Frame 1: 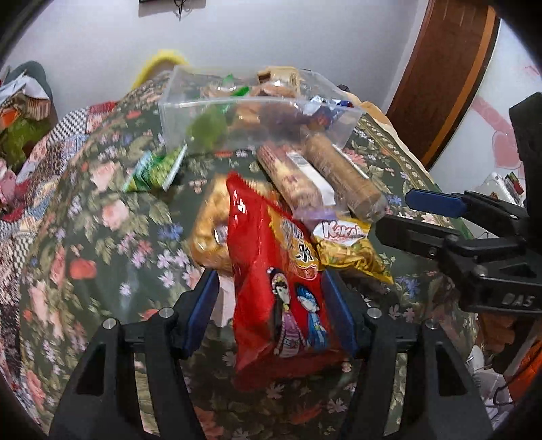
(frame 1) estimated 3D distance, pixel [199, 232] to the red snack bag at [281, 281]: 0.077 metres.
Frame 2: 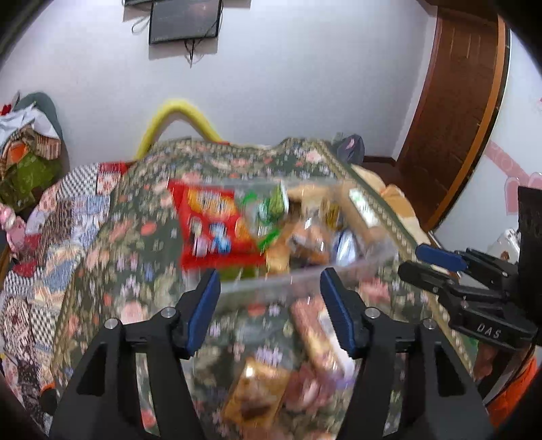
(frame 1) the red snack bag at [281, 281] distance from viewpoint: 0.083 metres.
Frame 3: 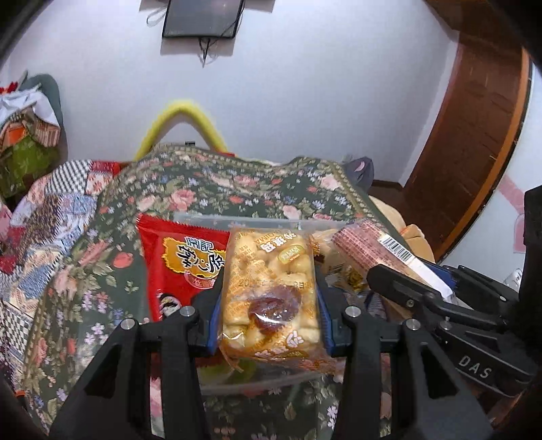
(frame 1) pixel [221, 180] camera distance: 0.165 metres.
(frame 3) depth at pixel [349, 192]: 0.473 metres.
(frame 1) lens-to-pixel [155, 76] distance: 0.947 metres.
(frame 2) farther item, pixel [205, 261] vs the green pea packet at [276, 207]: The green pea packet at [276, 207].
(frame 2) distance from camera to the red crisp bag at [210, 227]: 0.193 metres.
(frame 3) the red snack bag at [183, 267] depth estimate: 0.127 metres.
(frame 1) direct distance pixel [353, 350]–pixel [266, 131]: 0.228 metres.
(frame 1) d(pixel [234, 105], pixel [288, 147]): 0.077 metres.
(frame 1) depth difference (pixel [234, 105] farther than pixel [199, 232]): 0.051 metres.
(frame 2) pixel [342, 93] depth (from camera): 1.330 metres.
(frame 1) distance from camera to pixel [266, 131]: 0.229 metres.
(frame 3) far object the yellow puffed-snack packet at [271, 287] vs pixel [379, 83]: Pixel [379, 83].
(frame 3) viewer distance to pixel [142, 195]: 0.326 metres.
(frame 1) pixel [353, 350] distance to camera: 0.061 metres.
